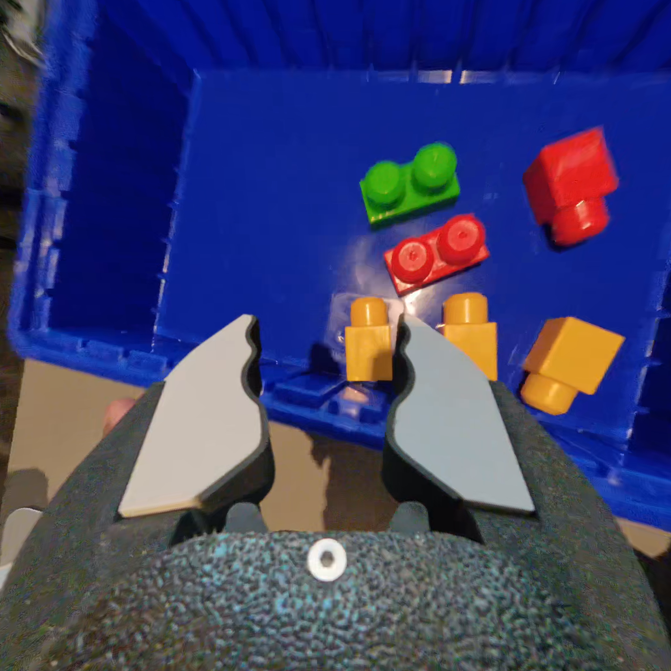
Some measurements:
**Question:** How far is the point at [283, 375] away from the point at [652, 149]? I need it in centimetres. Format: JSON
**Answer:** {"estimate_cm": 28.4}

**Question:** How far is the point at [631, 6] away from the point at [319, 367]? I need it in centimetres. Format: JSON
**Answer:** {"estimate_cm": 28.1}

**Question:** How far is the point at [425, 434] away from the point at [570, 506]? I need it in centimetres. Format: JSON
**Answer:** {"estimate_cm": 2.9}

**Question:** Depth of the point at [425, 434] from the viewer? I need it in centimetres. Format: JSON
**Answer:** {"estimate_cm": 7.3}

